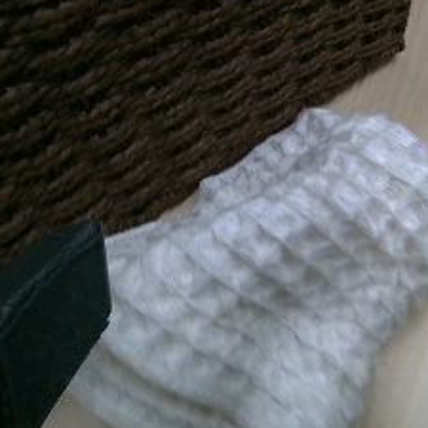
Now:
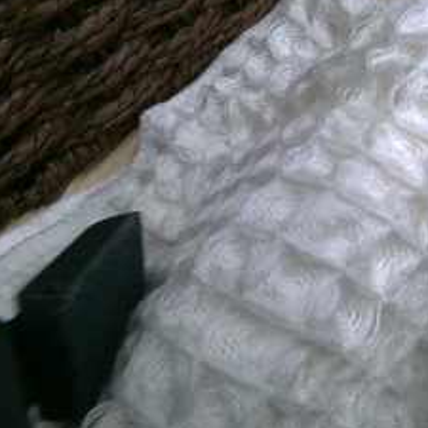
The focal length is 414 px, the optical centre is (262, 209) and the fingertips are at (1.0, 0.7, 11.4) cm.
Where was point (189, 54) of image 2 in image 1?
[239, 143]
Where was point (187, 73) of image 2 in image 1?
[237, 153]
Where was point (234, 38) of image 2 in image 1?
[263, 140]
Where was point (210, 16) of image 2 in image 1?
[252, 121]
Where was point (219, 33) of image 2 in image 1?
[258, 130]
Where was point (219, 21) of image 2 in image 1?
[258, 124]
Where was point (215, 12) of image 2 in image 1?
[256, 119]
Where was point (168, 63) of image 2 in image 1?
[226, 148]
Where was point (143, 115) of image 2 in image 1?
[202, 181]
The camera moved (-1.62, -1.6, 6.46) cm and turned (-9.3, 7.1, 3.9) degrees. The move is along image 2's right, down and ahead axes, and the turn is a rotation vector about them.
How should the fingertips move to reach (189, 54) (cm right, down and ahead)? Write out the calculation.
Match in image 1: (239, 143)
Lens distortion: small
Without the rotation = (239, 143) rotated by (9.3, -7.1, -3.9) degrees = (178, 74)
Disparity in y = 74 - 54 = 20 px
Pixels from centre = 74 - 209 = -135 px
Depth = (focal length * move down - pixels from centre * move ahead) / disparity = (414 * (-1.6) - (-135) * 6.46) / 20 = (-662.4 - (-872.1)) / 20 = 209.7 / 20 = 10.5 cm
Right of the camera = (x - centre x) * depth / focal length = (189 - 262) * 10.5 / 414 = -1.9 cm
Down from the camera = (y - centre y) * depth / focal length = (54 - 209) * 10.5 / 414 = -3.9 cm
Offset = (right, down, depth) - fingertips = (-1.9, -3.9, 10.5) - (1.0, 0.7, 11.4) = (-2.9, -4.6, -0.9) cm
Between the fingers? no
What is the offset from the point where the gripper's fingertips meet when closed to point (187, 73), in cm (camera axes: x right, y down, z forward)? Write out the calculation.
Match in image 1: (237, 153)
Lens distortion: small
Without the rotation = (237, 153) rotated by (9.3, -7.1, -3.9) degrees = (177, 85)
Disparity in y = 85 - 73 = 12 px
Pixels from centre = 85 - 209 = -124 px
Depth = (focal length * move down - pixels from centre * move ahead) / disparity = (414 * (-1.6) - (-124) * 6.46) / 12 = (-662.4 - (-801.04)) / 12 = 138.64 / 12 = 11.6 cm
Right of the camera = (x - centre x) * depth / focal length = (187 - 262) * 11.6 / 414 = -2.1 cm
Down from the camera = (y - centre y) * depth / focal length = (73 - 209) * 11.6 / 414 = -3.8 cm
Offset = (right, down, depth) - fingertips = (-2.1, -3.8, 11.6) - (1.0, 0.7, 11.4) = (-3.1, -4.5, 0.2) cm
Between the fingers? no
